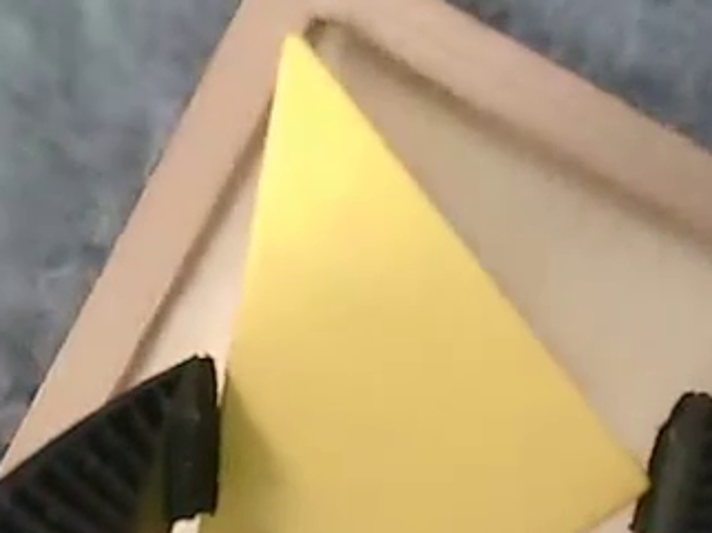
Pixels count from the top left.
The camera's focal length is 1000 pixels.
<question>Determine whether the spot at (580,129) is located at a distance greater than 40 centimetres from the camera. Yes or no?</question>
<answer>no</answer>
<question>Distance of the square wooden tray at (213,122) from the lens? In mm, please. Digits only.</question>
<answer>154</answer>
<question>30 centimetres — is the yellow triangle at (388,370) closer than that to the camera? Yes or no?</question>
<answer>yes</answer>
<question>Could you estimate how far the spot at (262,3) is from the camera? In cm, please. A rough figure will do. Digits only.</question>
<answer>15</answer>
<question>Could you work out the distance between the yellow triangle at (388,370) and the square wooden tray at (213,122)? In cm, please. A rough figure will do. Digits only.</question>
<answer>6</answer>
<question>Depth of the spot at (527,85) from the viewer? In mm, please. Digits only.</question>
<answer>153</answer>
